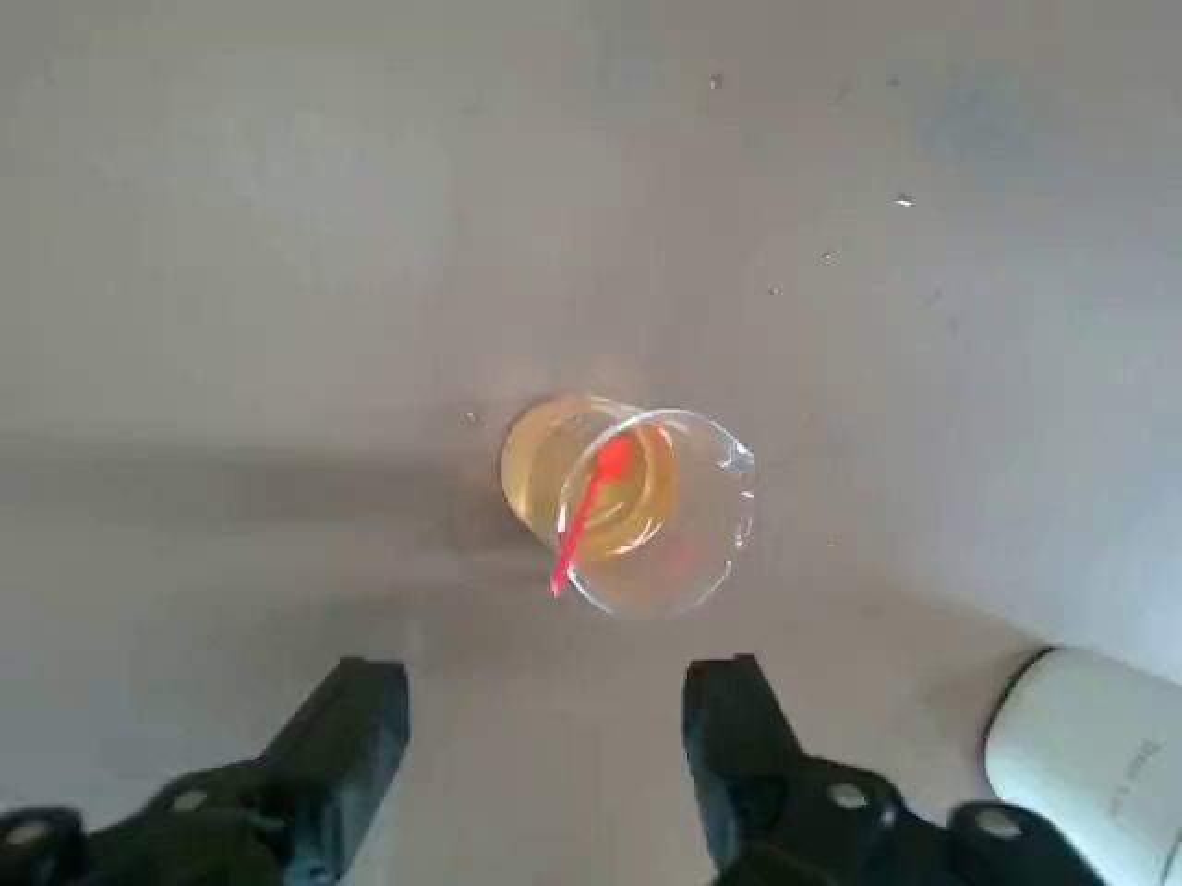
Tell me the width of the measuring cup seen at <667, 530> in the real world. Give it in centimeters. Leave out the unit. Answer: 7.4
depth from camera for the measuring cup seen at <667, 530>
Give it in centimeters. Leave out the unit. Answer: 30.7
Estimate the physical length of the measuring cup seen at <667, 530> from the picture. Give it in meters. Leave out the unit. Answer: 0.107
